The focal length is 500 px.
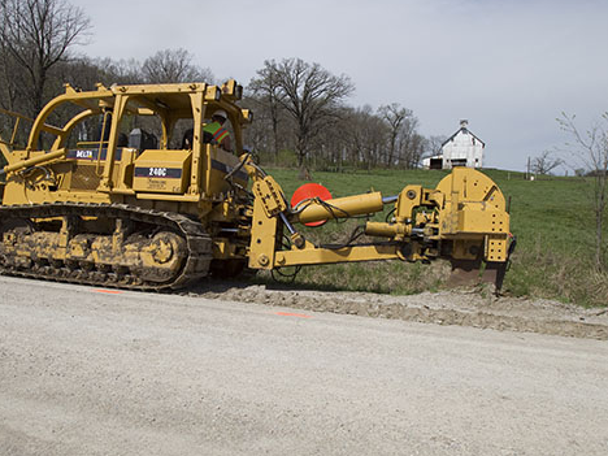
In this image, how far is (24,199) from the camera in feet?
27.4

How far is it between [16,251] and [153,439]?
6.52m

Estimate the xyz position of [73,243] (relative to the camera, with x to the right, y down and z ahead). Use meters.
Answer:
(-3.58, 0.24, 7.53)

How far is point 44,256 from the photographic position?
302 inches

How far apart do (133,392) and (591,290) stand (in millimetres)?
8094

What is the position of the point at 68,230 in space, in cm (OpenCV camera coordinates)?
(-372, 4, 767)

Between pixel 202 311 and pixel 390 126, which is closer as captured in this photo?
pixel 202 311

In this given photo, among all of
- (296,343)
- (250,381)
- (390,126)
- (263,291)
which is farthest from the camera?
(390,126)

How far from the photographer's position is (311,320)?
5.63 m

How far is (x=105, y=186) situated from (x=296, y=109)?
149ft

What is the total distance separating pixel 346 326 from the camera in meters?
5.36

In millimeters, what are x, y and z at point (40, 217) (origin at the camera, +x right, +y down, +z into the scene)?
(-4326, -170, 7969)

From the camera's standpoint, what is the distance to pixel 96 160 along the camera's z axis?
7.82m

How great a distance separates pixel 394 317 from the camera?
5988 millimetres

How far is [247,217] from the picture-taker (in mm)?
8294

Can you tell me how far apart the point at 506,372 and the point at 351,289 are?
4.29 m

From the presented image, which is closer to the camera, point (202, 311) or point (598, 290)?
point (202, 311)

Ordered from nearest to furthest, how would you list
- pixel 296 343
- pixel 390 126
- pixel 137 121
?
pixel 296 343 → pixel 137 121 → pixel 390 126

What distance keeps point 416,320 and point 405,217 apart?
186cm

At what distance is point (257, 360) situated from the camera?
4120 mm

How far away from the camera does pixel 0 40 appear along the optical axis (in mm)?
27298

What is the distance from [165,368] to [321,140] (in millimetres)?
54803

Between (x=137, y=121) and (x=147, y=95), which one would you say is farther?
(x=137, y=121)
